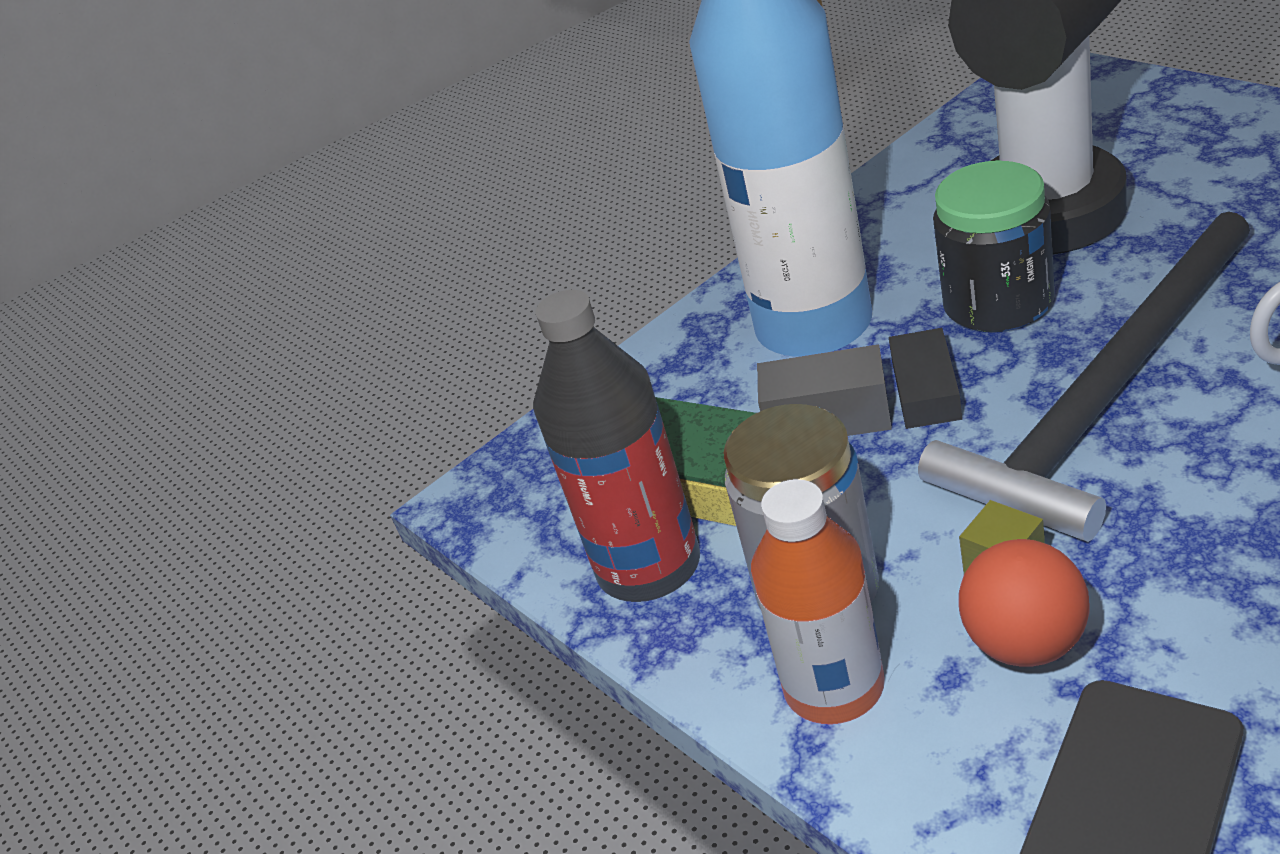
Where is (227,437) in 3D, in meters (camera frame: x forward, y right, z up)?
(2.361, -0.722, -0.018)

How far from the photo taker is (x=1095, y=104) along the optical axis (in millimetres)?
1142

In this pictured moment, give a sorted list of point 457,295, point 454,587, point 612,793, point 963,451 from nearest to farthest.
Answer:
1. point 963,451
2. point 612,793
3. point 454,587
4. point 457,295

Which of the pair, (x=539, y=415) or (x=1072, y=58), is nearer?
(x=539, y=415)

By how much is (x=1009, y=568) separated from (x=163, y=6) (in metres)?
2.676

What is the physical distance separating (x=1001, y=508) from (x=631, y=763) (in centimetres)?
95.3

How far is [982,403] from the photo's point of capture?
2.917 feet

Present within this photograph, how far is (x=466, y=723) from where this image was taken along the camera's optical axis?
1.733m

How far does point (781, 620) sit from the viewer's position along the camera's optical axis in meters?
0.679

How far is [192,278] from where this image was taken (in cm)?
284.8

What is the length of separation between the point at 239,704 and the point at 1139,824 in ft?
4.818

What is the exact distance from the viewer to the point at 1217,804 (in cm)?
62.7

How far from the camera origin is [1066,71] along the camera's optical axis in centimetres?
92.6

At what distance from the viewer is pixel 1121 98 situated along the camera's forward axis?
3.738 ft

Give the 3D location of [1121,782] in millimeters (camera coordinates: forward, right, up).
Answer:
(648, 231, -171)

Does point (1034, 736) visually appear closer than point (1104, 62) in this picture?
Yes

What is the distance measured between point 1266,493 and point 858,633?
27.1cm

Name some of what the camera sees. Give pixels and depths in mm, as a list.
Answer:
- block (925, 378): 888 mm
- bottle (612, 456): 751 mm
